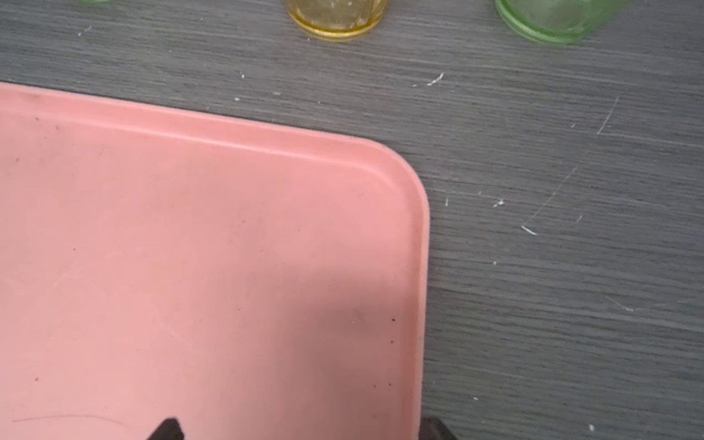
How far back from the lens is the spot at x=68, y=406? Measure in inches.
5in
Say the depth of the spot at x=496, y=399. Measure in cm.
16cm
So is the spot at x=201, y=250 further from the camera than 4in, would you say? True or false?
true
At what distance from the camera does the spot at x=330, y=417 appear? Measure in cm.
15cm
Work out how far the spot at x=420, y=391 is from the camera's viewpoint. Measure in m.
0.15m
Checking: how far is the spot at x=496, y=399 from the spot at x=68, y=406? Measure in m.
0.18m
